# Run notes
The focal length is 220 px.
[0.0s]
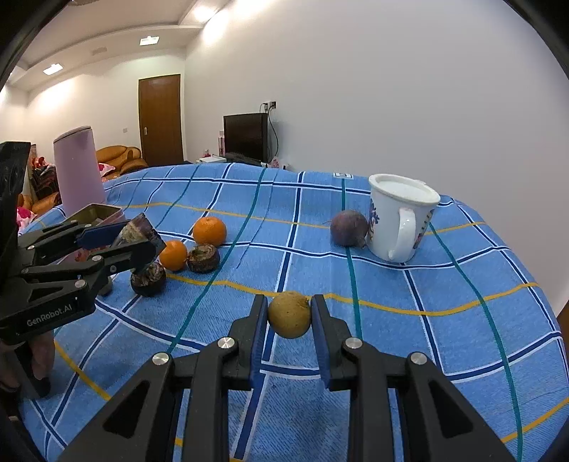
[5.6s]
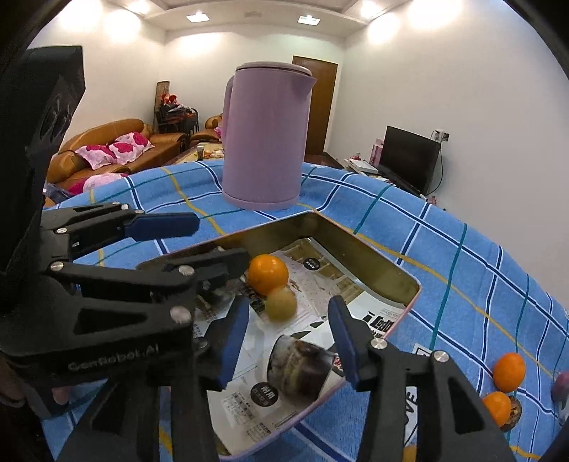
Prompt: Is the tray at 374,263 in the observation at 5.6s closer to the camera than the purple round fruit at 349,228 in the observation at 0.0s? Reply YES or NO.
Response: YES

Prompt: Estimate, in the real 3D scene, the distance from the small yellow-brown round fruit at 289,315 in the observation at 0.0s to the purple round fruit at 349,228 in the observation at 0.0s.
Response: 187 millimetres

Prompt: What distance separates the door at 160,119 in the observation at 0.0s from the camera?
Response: 3202 millimetres

